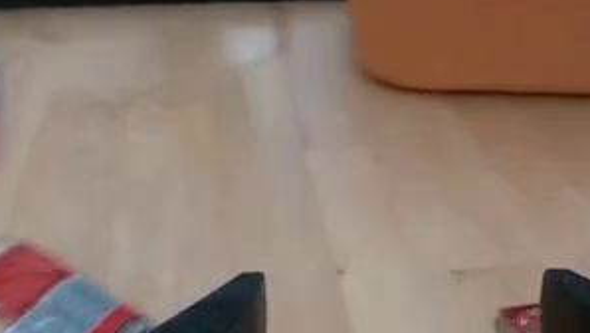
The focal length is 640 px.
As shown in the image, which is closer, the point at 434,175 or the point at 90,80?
the point at 434,175

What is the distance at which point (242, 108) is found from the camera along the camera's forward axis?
37.0cm

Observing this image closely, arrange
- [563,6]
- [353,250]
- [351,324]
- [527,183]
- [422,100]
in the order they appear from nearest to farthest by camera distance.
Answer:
[351,324], [353,250], [527,183], [563,6], [422,100]

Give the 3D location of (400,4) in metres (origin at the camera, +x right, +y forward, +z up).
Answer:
(0.060, 0.357, 0.090)

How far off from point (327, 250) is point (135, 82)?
0.604 ft

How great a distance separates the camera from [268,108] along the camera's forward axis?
14.56 inches

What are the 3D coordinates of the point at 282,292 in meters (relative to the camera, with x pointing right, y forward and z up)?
(-0.005, 0.254, -0.050)

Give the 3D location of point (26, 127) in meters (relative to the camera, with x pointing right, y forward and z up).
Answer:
(-0.142, 0.351, 0.020)

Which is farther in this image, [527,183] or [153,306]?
[527,183]

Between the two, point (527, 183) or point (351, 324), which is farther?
point (527, 183)

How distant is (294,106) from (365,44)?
0.059 metres

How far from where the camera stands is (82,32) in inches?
17.72

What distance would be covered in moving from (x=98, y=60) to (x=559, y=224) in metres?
0.292

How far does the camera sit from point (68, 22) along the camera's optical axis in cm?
46.2

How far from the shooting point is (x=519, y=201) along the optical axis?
30.3 cm

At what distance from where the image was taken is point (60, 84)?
390 millimetres

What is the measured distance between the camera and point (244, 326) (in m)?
0.088

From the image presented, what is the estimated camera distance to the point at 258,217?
29.2 centimetres

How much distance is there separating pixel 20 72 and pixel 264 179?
18.4cm

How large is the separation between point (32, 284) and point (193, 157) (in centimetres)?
11.3

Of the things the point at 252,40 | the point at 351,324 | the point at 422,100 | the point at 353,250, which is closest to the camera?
the point at 351,324

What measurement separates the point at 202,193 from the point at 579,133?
21.1 centimetres

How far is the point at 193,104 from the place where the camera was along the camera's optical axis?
1.224ft
